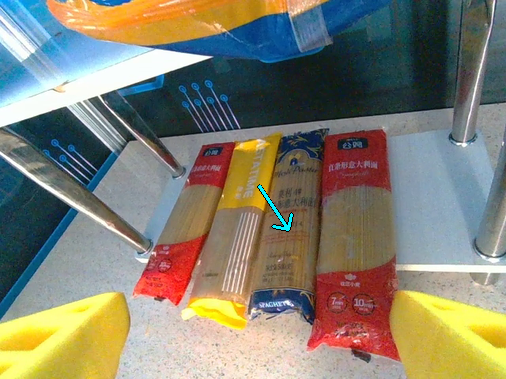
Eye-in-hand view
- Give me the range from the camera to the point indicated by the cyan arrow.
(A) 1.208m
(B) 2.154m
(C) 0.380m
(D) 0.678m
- (C) 0.380m
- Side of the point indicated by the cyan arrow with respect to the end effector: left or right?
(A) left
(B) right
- (B) right
